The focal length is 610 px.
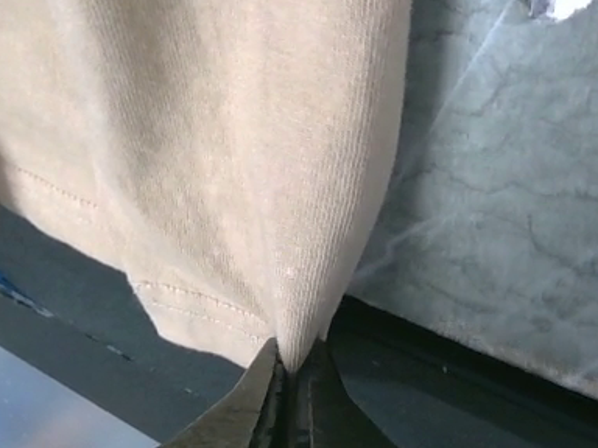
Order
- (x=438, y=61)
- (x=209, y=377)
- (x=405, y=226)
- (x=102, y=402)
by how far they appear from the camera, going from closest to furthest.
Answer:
(x=438, y=61) < (x=405, y=226) < (x=209, y=377) < (x=102, y=402)

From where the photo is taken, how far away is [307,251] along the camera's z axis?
0.385ft

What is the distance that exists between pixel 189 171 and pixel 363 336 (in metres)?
0.055

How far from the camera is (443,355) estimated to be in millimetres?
134

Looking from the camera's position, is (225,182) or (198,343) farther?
(198,343)

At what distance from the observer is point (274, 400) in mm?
103

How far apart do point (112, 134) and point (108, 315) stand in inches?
3.70

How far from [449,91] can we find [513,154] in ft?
0.048

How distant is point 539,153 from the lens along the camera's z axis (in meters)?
0.097

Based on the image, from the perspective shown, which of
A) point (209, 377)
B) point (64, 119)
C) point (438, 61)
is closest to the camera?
point (438, 61)

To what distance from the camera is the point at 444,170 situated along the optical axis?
0.355 feet

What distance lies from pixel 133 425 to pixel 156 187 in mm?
152

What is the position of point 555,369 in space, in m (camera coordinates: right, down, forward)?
(0.051, 0.029, 0.118)

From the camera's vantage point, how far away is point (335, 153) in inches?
4.16

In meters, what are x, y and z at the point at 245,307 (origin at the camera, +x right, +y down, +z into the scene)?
(-0.013, 0.020, 0.149)

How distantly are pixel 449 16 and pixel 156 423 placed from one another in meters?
0.199

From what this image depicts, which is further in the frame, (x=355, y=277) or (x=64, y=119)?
(x=64, y=119)

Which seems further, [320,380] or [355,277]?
[355,277]

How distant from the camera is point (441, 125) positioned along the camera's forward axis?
104mm

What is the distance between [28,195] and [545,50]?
6.27 inches

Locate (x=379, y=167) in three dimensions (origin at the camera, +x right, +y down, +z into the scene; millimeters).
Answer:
(14, -10, 107)

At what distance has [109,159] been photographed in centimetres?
13.9

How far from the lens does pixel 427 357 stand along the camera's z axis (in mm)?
136
